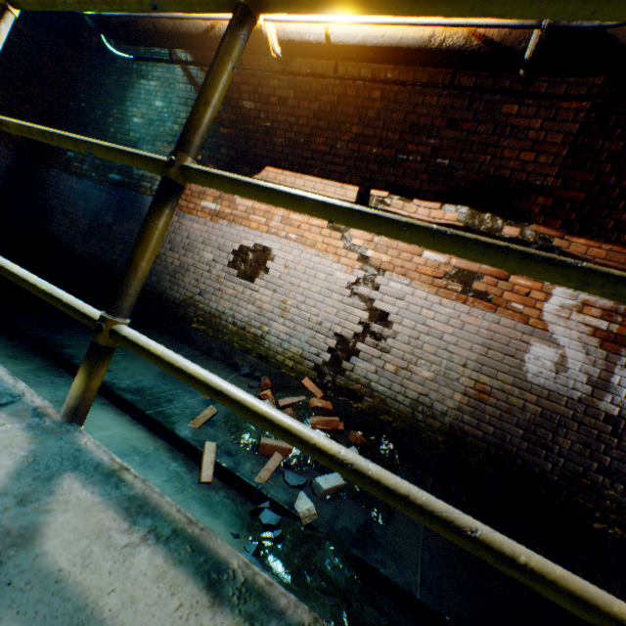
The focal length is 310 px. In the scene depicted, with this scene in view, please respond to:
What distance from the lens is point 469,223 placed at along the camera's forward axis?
136 inches

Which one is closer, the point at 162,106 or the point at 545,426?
the point at 545,426

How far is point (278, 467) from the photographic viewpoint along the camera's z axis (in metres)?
2.79

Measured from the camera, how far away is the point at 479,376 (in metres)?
3.34

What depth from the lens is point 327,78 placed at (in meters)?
2.82

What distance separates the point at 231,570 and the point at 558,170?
160 inches

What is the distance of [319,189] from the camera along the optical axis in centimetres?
419

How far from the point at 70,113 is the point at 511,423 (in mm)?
9275

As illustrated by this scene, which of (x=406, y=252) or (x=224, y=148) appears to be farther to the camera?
(x=224, y=148)

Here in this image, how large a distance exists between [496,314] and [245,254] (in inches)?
127

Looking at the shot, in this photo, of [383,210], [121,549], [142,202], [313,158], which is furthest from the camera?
[142,202]

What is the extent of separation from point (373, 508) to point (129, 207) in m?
5.79

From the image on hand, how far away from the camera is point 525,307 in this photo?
3.28m

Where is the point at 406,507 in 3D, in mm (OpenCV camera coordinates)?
(158, 327, 528)

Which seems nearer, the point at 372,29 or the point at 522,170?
the point at 372,29

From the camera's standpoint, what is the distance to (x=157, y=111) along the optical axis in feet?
18.4

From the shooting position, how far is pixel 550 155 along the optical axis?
3.08m

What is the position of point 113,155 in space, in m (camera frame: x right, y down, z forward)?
(-0.58, -0.46, 0.91)

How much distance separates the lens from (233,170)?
15.5 ft

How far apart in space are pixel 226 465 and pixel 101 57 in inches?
328

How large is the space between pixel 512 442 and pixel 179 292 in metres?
4.67

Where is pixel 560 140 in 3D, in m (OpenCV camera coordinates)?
(2.38, -1.66, 3.01)

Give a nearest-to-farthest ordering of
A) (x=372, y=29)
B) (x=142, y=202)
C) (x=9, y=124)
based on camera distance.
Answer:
(x=9, y=124)
(x=372, y=29)
(x=142, y=202)
